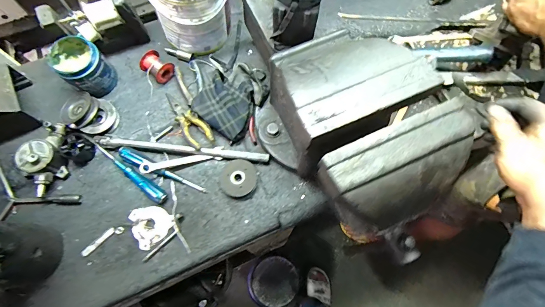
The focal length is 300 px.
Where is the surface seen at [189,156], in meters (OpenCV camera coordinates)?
(-0.174, 0.007, 0.632)

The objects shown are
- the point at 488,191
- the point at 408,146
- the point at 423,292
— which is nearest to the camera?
the point at 408,146

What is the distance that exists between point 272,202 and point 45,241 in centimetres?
42.0

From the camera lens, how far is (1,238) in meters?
0.43

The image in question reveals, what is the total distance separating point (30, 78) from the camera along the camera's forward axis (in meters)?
0.70

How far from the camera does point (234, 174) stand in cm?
60.9

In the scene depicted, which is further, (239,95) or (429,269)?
(429,269)

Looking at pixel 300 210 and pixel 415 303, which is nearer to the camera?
pixel 300 210

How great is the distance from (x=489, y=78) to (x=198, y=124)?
0.64 m

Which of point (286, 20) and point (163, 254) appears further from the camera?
point (163, 254)

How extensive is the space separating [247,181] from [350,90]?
29.2 centimetres

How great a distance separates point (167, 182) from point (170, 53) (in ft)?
1.01

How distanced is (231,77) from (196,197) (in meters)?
0.28

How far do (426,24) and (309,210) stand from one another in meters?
0.54

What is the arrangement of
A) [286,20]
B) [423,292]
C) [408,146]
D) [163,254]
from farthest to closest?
[423,292] → [163,254] → [286,20] → [408,146]

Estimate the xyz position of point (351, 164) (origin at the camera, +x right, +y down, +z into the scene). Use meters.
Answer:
(0.095, 0.014, 0.364)

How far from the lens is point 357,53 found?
1.460 feet

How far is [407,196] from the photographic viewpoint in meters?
0.39

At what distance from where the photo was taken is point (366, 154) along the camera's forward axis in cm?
36.7

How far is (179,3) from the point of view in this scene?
1.830 ft

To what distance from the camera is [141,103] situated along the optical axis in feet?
2.21

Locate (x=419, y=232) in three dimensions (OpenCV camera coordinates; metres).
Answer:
(0.535, 0.288, 1.096)

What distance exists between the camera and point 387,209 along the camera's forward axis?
38.9cm
